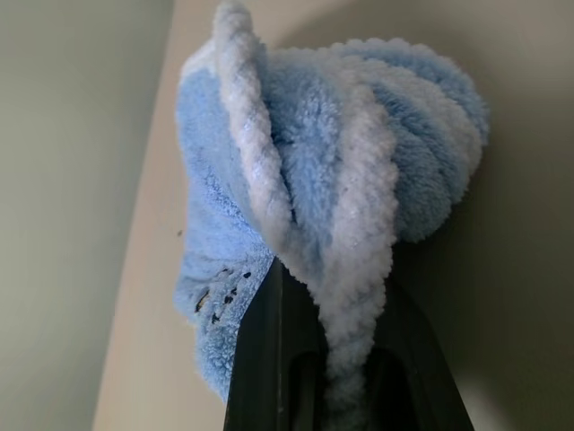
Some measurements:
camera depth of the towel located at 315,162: 6 cm
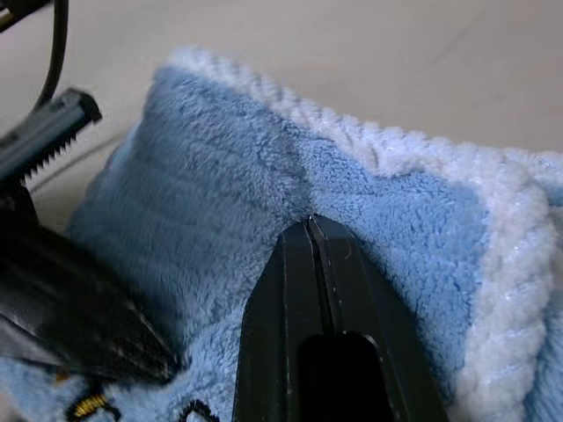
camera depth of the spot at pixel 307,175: 10 cm
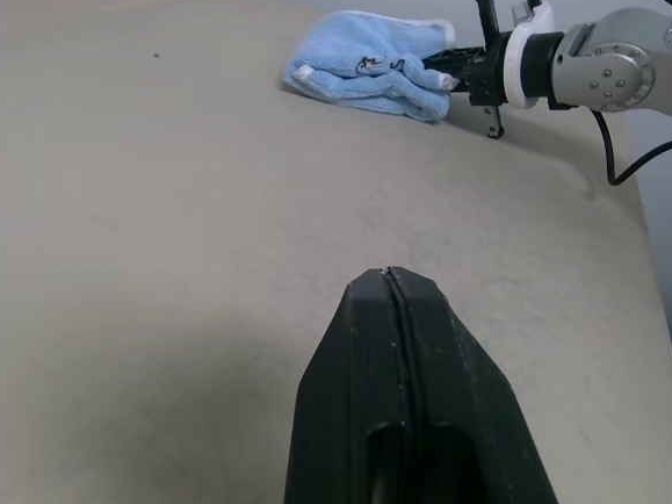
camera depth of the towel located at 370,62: 40 cm
